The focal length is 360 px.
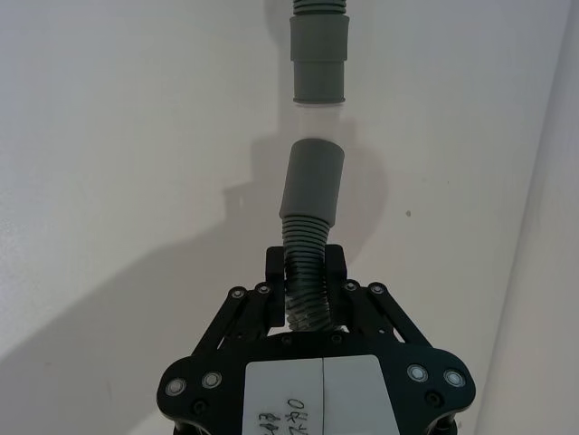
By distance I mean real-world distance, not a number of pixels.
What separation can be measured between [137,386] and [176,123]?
16.2cm

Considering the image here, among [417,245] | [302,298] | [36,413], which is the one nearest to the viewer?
[302,298]

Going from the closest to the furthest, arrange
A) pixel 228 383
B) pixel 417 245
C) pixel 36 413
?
pixel 228 383, pixel 36 413, pixel 417 245

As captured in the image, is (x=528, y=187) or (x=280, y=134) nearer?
(x=280, y=134)

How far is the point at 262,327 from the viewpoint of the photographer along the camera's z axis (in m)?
0.143

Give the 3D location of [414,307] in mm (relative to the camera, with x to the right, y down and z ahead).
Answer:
(96, 70, 275)

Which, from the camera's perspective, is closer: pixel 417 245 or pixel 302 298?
pixel 302 298

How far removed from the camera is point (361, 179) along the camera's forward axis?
9.36 inches

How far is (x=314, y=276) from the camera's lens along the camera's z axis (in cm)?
16.3

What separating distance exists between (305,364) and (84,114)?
0.164 m

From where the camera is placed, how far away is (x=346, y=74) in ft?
0.721

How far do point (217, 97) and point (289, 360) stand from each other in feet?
0.481

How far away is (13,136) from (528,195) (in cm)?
36.0

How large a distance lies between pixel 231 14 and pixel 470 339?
30.7 centimetres

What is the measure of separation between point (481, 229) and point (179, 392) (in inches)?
10.33

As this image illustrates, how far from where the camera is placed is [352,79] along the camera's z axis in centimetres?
22.1

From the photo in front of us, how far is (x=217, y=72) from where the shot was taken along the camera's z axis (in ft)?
0.641

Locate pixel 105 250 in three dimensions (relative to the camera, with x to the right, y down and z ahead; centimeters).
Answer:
(-10.3, 1.9, 19.7)

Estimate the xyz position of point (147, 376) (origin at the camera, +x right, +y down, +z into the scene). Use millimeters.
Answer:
(-90, 100, 220)

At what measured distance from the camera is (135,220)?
0.198 metres

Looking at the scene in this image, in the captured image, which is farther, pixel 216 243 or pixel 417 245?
pixel 417 245

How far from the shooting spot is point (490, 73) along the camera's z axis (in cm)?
25.9

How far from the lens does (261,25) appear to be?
7.77 inches
